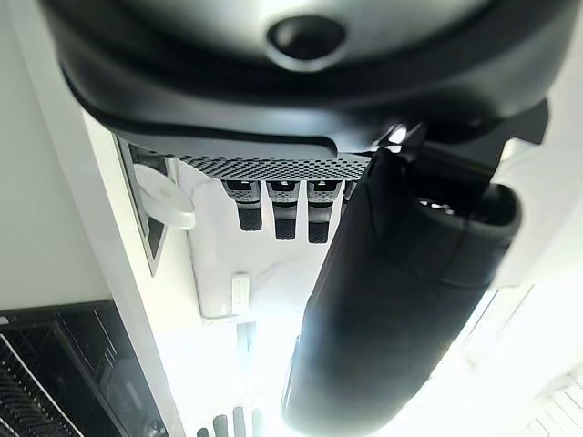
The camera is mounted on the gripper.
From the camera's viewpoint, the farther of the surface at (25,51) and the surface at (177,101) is the surface at (25,51).
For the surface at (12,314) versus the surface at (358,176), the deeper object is the surface at (12,314).
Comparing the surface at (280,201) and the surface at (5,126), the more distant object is the surface at (5,126).
